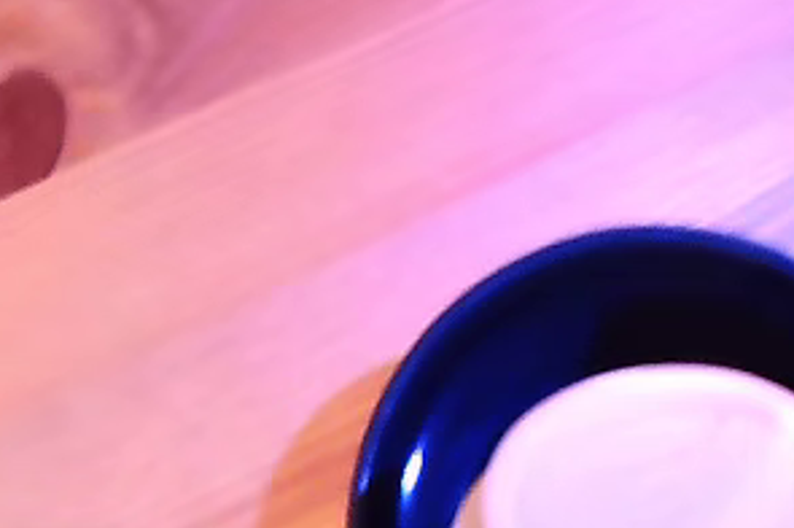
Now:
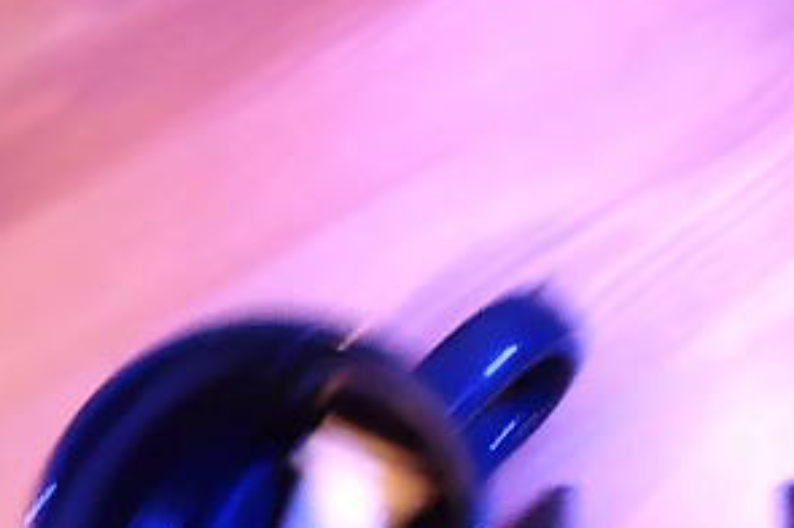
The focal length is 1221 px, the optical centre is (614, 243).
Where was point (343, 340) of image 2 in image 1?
[778, 261]
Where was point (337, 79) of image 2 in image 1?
out of view
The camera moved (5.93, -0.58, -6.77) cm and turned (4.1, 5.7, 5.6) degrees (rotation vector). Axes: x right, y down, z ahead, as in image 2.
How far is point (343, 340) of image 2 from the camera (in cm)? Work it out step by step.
Match in image 1: (778, 261)
Lens distortion: small
Corrected for the turn = (778, 261) rotated by (-4.1, -5.7, -5.6) degrees = (661, 338)
Disparity in x = 661 - 343 = 318 px
Pixels from centre = 661 - 614 = 47 px
Depth = (focal length * move right - pixels from centre * move ahead) / disparity = (1221 * 5.93 - 47 * (-6.77)) / 318 = (7240.53 - (-318.19)) / 318 = 7558.72 / 318 = 23.8 cm
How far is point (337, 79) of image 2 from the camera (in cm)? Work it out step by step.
Match in image 1: out of view, so can't triangulate
Estimated depth ≈ 35.8 cm
